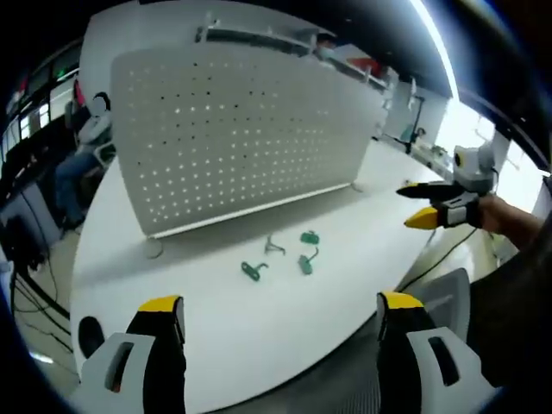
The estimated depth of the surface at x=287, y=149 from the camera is 40.4 centimeters.
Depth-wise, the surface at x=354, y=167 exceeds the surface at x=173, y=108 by 39.6 centimeters.
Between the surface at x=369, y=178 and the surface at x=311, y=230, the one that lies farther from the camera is the surface at x=369, y=178.
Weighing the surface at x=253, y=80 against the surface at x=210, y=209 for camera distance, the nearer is the surface at x=253, y=80.
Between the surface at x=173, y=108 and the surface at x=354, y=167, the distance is 59.4 centimeters.
